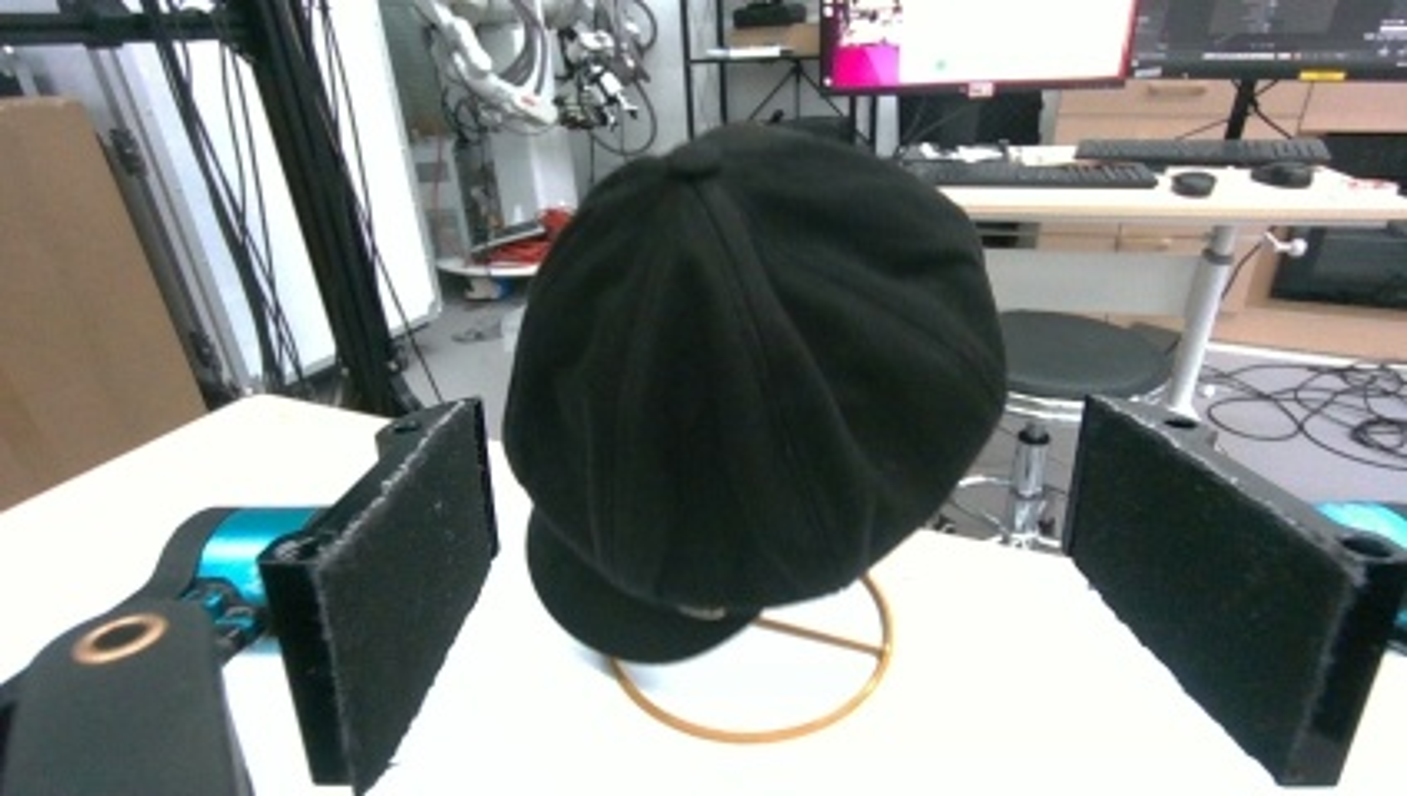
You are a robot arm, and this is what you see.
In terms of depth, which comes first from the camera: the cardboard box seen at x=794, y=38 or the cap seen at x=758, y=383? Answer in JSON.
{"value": "cap"}

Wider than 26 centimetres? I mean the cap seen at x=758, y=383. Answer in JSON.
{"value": false}

